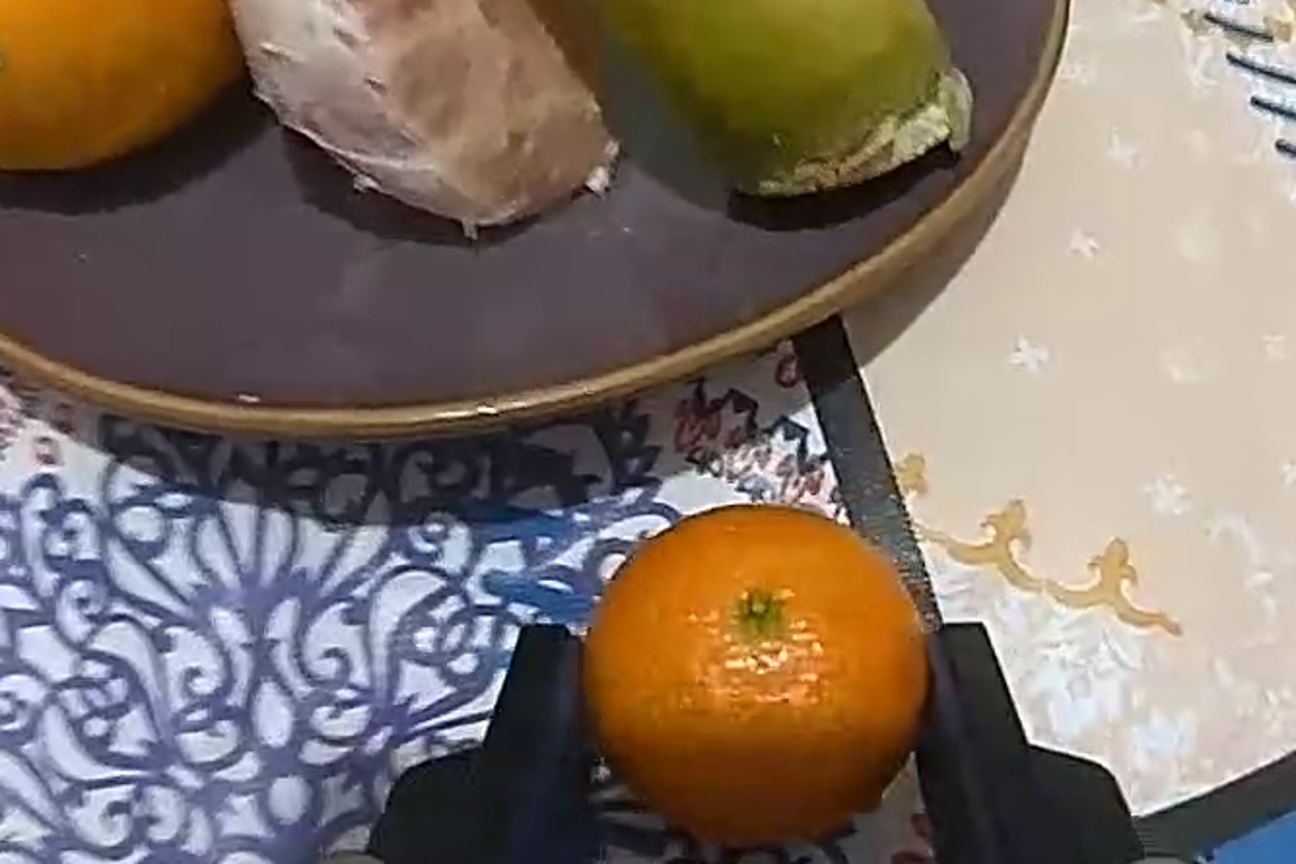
- On the image's horizontal axis, does the small mandarin fall left or right of the brown plate at (x=410, y=311)?
= right
- Looking at the gripper camera image, is the small mandarin wider than 0.08 m?
= no
- To bring the small mandarin over to the brown plate at (x=410, y=311), does the robot need to move it down or up in the image?
= up
